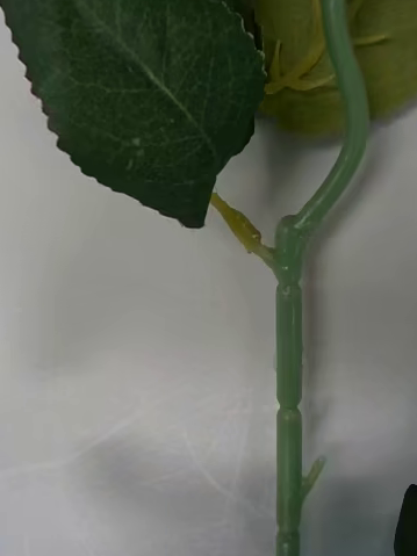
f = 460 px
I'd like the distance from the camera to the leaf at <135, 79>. Roughly 6.6 cm.
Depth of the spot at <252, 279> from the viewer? Roughly 11.3 cm.
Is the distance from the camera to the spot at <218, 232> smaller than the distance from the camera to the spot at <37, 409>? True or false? True.
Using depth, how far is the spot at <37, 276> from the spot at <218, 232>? Roughly 5.2 cm.
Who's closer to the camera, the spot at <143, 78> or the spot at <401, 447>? The spot at <143, 78>.
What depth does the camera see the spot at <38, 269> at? Roughly 12.2 cm.
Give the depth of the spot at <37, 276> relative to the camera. Roughly 12.3 cm.
